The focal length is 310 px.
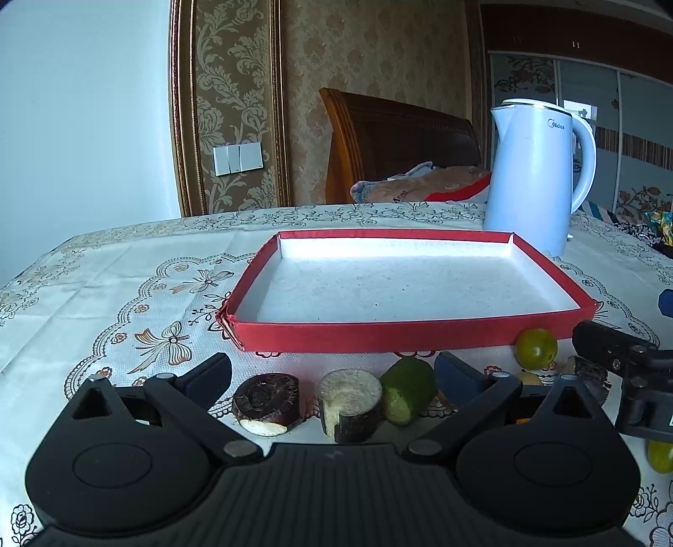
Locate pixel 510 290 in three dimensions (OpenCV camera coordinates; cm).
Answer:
(19.2, 1.2, 30.4)

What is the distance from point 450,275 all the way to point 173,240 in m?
0.426

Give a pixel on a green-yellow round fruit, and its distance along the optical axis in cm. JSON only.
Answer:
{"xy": [536, 348], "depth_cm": 19.0}

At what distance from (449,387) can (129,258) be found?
0.486 metres

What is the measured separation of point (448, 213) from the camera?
58.6cm

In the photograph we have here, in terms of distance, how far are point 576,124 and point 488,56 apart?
138.71 inches

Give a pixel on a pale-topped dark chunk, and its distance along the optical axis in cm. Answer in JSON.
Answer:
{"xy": [348, 401], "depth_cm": 15.3}

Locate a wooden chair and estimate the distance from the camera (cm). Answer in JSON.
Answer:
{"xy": [390, 142], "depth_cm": 138.7}

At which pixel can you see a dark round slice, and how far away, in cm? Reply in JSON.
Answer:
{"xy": [266, 401], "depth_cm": 16.6}

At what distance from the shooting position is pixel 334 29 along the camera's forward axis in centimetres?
105.8

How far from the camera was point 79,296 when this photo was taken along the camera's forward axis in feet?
1.038

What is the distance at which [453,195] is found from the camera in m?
1.235

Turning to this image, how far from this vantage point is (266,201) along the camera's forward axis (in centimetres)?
104.7

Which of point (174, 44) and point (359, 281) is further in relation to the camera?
point (174, 44)

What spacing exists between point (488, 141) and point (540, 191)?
316.7 centimetres

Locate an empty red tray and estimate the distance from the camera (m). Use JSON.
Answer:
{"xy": [412, 334], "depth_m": 0.224}

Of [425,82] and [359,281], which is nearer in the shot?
[359,281]

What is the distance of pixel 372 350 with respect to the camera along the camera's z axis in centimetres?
23.1

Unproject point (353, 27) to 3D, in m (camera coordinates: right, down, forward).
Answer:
(0.094, -1.186, 1.127)

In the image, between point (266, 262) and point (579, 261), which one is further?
point (579, 261)

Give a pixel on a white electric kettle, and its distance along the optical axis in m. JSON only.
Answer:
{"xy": [534, 180], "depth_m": 0.369}

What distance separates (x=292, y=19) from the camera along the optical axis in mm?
899

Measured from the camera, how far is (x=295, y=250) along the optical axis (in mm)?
392
